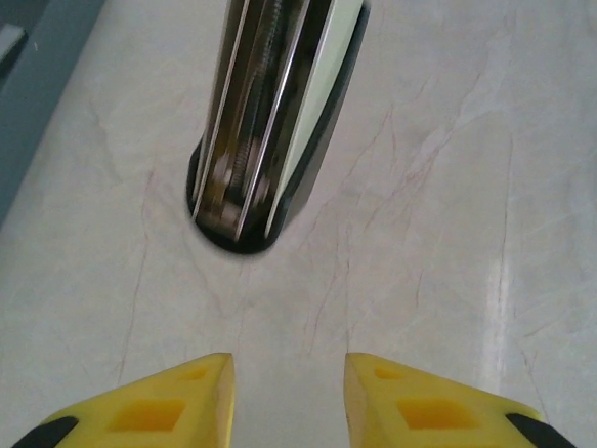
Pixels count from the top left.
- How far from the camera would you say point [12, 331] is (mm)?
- 179 millimeters
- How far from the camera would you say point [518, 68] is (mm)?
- 253 millimeters
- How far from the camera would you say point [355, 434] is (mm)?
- 81 millimeters
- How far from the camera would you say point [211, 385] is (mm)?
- 72 millimeters
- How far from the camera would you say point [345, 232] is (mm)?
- 204 millimeters
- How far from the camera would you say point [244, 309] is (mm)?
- 187 millimeters
